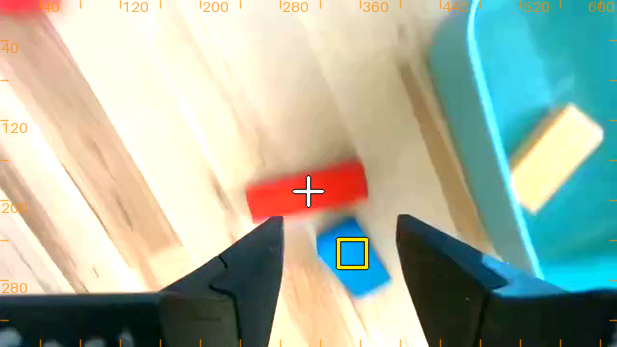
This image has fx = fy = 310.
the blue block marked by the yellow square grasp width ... 32 millimeters
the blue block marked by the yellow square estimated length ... 58 millimeters
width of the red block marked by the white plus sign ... 26 millimeters
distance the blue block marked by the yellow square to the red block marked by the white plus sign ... 49 millimeters
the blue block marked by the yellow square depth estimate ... 202 millimeters
